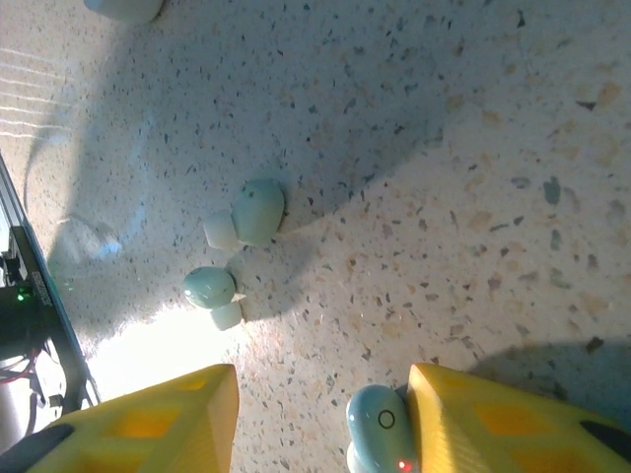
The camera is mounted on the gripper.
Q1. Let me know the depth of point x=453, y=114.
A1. That's 85 millimeters.

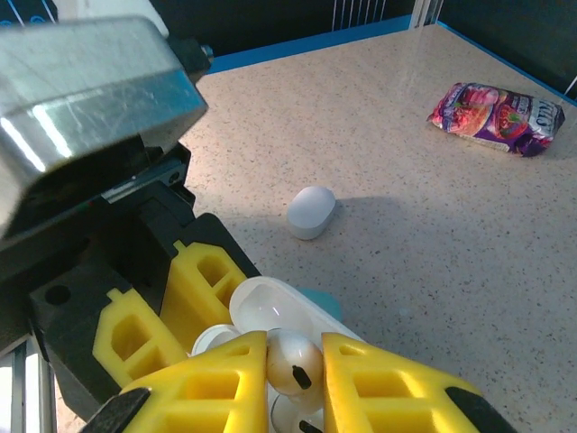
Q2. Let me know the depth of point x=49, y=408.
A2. That's 261 millimeters.

